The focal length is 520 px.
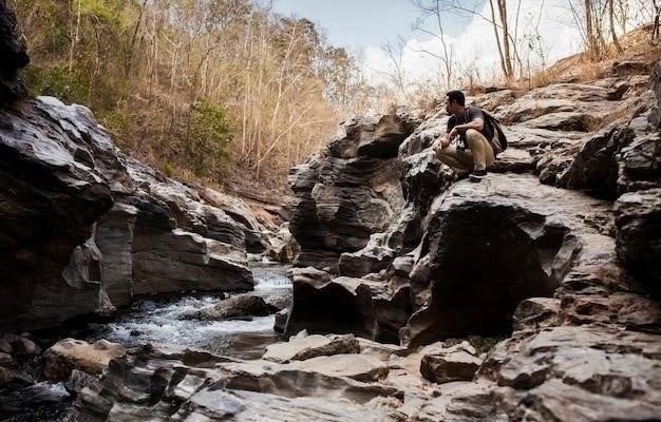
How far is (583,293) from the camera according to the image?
4.24 metres

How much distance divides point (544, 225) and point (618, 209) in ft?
6.02

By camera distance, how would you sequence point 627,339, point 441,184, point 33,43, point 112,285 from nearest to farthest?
point 627,339 → point 441,184 → point 112,285 → point 33,43

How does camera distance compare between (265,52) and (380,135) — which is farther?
(265,52)

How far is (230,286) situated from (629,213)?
43.9 ft

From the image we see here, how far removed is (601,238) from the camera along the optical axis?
16.5ft

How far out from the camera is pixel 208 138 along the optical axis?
94.4ft

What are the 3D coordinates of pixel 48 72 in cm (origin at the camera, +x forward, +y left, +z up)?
(1897, 1036, 509)

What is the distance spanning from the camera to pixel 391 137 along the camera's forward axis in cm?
1720

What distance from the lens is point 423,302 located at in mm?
7223

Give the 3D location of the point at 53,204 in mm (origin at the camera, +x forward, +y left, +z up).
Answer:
(9148, 4905, 121)

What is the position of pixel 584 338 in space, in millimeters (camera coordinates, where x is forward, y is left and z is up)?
(3424, -1682, -843)

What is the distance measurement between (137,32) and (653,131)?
90.5ft

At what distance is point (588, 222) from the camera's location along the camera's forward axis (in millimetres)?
5457

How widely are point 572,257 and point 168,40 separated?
2892cm

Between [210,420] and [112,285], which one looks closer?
[210,420]

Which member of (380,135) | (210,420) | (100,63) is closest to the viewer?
(210,420)

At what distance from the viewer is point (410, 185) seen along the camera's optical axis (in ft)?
33.8

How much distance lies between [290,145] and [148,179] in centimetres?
1951

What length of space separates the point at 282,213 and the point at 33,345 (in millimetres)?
21225

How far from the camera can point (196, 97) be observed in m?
29.3

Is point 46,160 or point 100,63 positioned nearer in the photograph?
point 46,160

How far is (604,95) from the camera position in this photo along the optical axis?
33.3 feet
